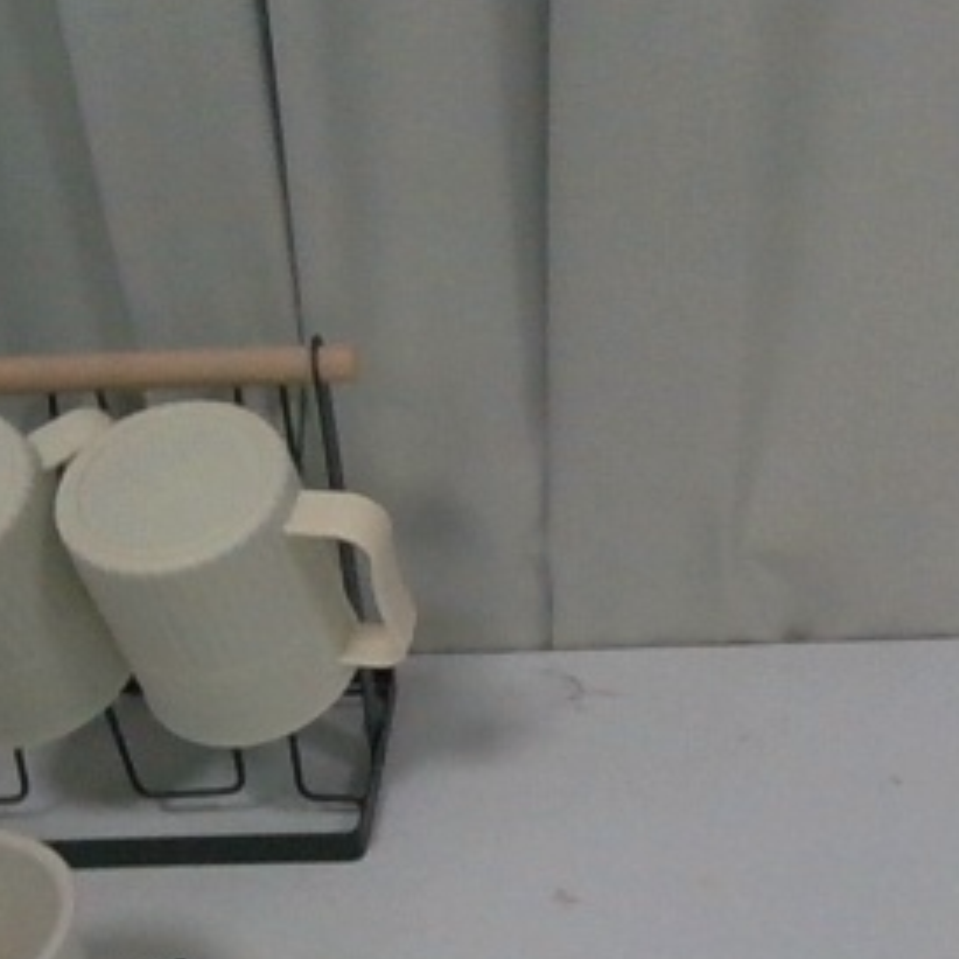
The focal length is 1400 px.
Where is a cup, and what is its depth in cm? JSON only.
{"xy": [194, 533], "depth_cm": 42.8}
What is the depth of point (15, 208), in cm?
51.7
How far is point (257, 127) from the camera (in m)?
0.492
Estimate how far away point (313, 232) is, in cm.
51.2
